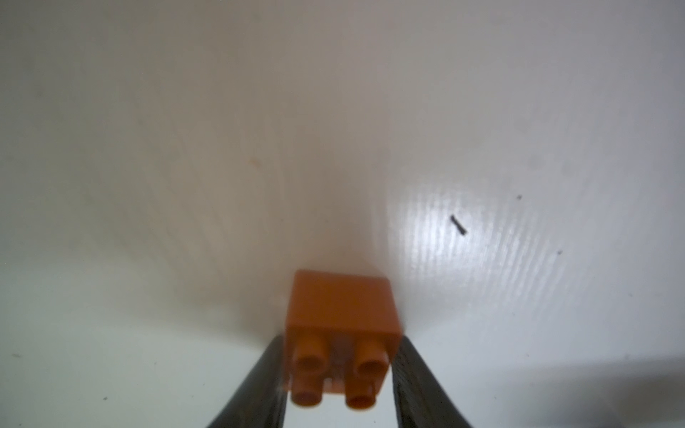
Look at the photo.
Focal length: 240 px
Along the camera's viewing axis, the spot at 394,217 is 0.065 m out.
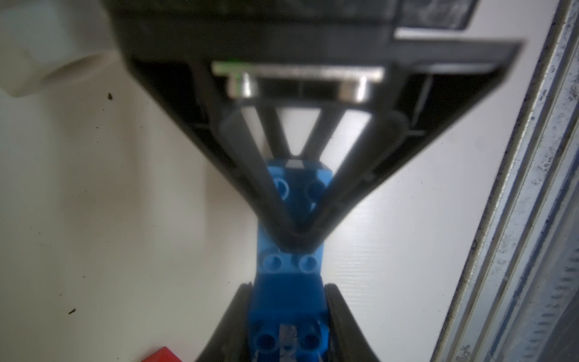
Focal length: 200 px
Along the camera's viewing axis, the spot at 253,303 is 0.076 m out.
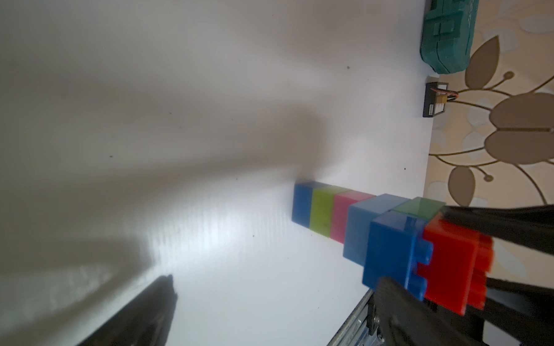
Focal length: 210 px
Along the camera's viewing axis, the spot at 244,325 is 0.158 m out.
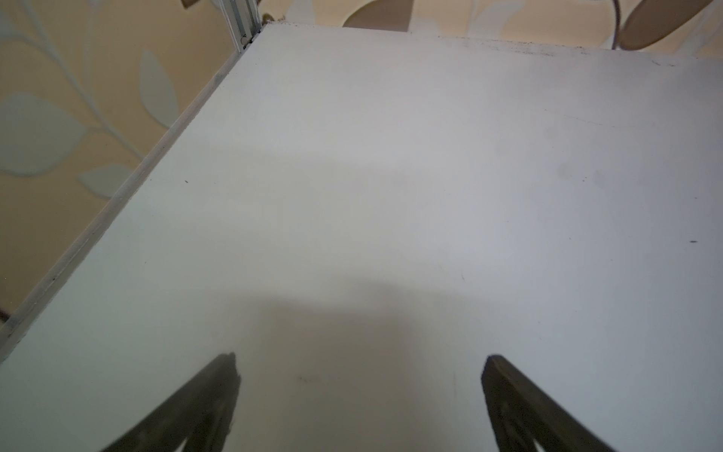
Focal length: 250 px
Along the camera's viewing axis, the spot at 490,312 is 0.150 m out.
